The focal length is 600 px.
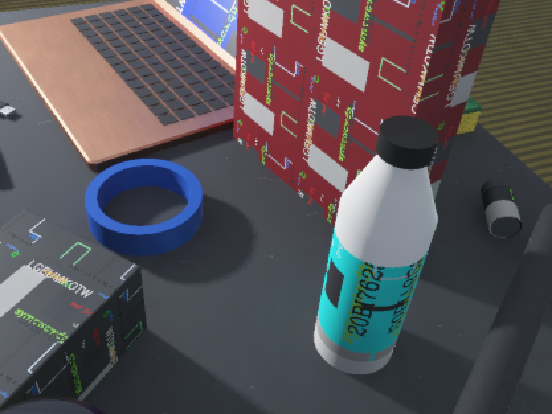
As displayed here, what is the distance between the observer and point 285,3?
1.503 feet

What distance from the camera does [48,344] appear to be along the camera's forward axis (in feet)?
1.091

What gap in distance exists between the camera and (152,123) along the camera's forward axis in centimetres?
58.9

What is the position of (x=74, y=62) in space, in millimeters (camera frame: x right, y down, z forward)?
(-225, -161, 665)

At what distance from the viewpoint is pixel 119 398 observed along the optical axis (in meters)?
0.383

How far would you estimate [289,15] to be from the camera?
0.460 metres

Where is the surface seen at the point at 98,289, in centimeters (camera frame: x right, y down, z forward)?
(-10.8, 5.0, 36.4)

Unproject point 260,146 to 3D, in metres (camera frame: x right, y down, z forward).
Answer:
(-0.015, -0.057, 0.566)

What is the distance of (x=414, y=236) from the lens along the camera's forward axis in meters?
0.328

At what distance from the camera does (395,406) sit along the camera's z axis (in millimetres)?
395

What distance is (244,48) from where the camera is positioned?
526mm

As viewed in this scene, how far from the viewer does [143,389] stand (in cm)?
38.9
